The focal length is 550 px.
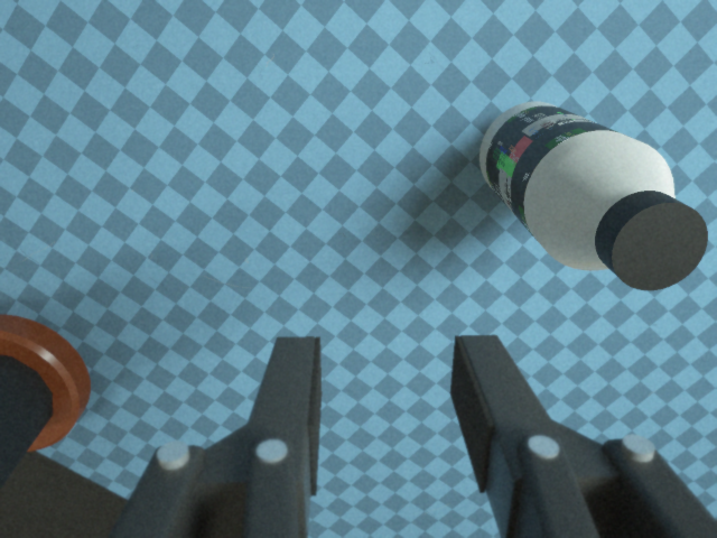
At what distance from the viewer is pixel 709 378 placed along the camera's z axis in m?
0.36

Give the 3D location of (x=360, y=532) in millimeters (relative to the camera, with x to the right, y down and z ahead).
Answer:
(1, 196, 412)

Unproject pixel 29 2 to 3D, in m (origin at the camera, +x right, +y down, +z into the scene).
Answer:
(-0.155, -0.125, 0.261)

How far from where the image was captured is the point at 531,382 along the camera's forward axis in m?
0.36

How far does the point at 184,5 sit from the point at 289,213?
0.372ft

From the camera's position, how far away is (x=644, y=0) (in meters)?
0.27

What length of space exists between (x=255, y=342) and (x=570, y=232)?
0.681ft

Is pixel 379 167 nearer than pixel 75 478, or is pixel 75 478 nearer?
pixel 379 167

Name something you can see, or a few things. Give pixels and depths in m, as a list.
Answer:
- bottle (593, 195): 0.190 m

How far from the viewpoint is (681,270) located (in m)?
0.18

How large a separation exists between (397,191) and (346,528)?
0.26 metres

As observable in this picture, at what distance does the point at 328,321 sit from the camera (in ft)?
1.10

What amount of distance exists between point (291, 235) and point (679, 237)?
19.7cm

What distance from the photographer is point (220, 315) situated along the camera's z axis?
0.33 meters

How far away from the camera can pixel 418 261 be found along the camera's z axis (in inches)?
12.66

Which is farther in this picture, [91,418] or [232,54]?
[91,418]

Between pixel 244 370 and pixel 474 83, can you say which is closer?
pixel 474 83

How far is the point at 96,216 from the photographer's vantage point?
0.30 meters
